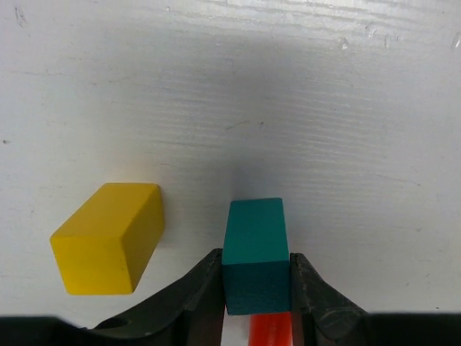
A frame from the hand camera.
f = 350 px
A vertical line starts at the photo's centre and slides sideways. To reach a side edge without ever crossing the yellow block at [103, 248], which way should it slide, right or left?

right

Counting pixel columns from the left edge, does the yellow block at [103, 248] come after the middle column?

no

